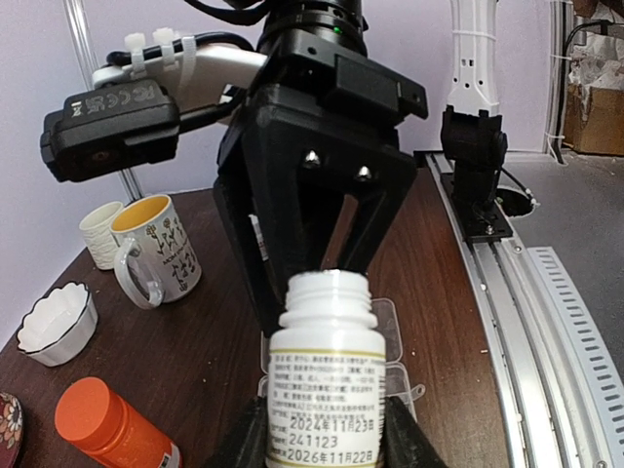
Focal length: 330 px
The distance from the camera to the surface at (x=243, y=81) is 4.4 inches.
Relative to the camera, the surface at (x=134, y=22) sits at a depth of 21.0 inches.
The depth offset of the surface at (x=555, y=234) relative to the surface at (x=385, y=110) is 10.5 inches.
The surface at (x=92, y=286) appears at a camera distance of 18.1 inches.
Measured in 3D, the distance from the surface at (x=592, y=369) to the surface at (x=442, y=341) is 6.1 inches.
Measured in 3D, the distance from the surface at (x=134, y=22) to the surface at (x=385, y=110) is 29.6 inches.
Looking through the camera, the surface at (x=442, y=341) is about 11.4 inches away.
